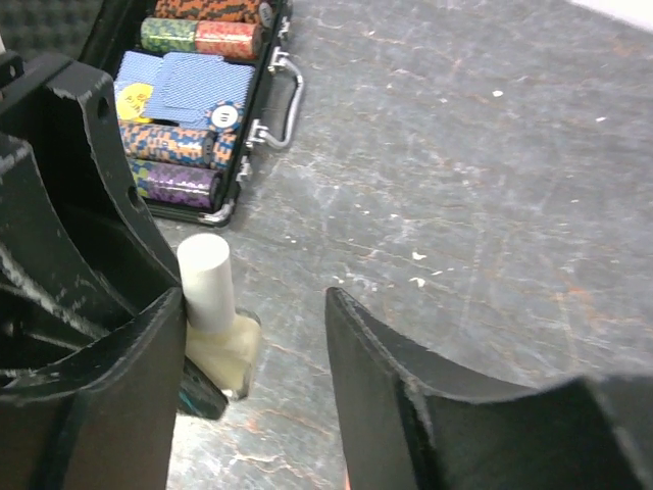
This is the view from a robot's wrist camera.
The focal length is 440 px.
Is the white cap at x=202, y=250 less than 2 inches from the gripper's fingertips?
yes

What is the lateral distance, with direction, from the gripper tips to the small white bottle at x=223, y=332? Use inches.
left by 0.4 inches

